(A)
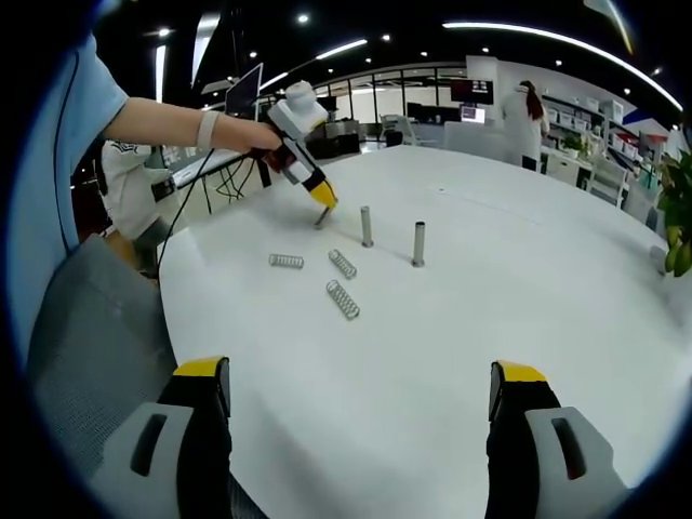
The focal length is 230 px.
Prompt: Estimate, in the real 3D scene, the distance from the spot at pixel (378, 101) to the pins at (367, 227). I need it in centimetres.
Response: about 603.8 centimetres

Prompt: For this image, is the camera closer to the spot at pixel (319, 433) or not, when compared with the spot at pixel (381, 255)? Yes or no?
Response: yes

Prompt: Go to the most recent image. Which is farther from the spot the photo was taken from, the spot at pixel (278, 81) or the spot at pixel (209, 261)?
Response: the spot at pixel (278, 81)

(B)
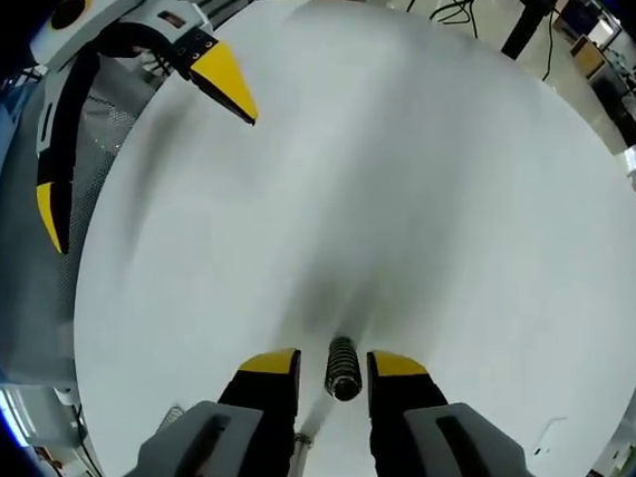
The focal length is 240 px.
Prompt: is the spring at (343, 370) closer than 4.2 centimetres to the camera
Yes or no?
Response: no

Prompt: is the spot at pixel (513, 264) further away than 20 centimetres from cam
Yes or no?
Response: no

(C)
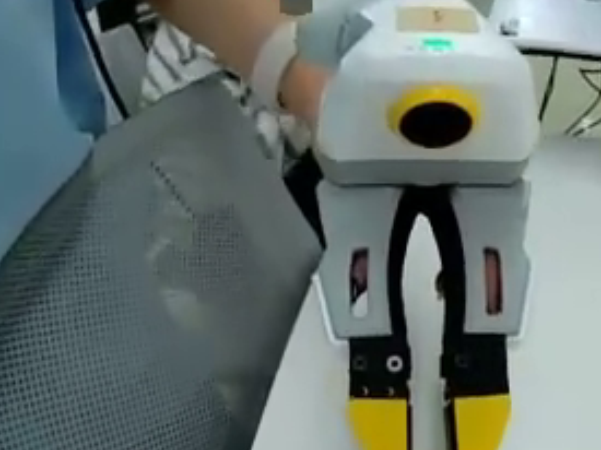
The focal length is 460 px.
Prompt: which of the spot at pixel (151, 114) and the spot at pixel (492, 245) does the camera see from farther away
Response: the spot at pixel (151, 114)

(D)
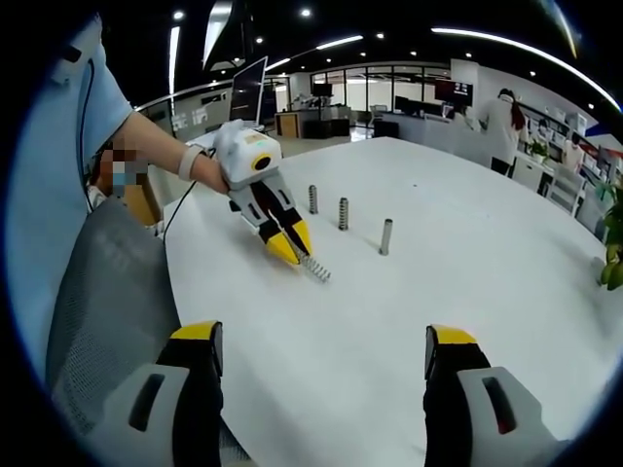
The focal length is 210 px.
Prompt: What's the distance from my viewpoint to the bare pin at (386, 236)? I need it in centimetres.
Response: about 28.6 centimetres

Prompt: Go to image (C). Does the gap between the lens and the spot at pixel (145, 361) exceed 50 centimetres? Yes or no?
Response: no

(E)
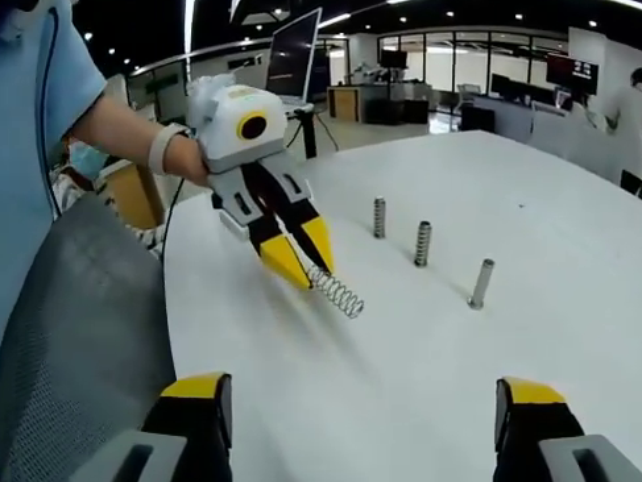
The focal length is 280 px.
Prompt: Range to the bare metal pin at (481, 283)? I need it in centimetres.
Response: about 23.6 centimetres

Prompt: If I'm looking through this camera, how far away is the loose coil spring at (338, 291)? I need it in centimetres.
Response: about 20.1 centimetres

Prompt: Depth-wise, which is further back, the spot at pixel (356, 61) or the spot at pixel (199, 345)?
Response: the spot at pixel (356, 61)

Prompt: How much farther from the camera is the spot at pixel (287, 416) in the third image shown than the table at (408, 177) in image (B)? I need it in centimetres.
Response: 12.0 centimetres

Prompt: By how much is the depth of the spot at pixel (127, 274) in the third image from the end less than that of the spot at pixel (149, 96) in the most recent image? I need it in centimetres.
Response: 444.2 centimetres

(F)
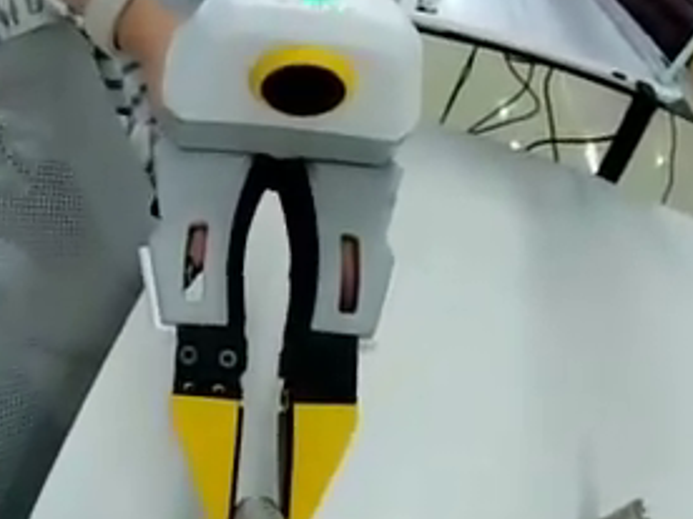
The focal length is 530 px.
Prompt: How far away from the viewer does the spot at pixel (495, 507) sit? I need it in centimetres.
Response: about 26.3 centimetres

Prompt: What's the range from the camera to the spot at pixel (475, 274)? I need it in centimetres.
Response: about 39.2 centimetres

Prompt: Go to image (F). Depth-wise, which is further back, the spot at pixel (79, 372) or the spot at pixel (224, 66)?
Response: the spot at pixel (79, 372)

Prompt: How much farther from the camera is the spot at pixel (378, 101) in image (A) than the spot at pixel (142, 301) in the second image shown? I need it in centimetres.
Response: 456.4 centimetres

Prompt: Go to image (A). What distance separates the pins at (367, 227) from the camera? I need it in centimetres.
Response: about 31.2 centimetres

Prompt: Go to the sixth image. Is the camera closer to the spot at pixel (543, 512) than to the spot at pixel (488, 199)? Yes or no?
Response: yes

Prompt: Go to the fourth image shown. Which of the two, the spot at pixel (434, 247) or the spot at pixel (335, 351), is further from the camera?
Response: the spot at pixel (434, 247)

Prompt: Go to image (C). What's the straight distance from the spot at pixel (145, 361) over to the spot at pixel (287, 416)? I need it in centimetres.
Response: about 9.3 centimetres

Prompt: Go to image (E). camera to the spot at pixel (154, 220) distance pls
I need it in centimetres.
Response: about 194.5 centimetres

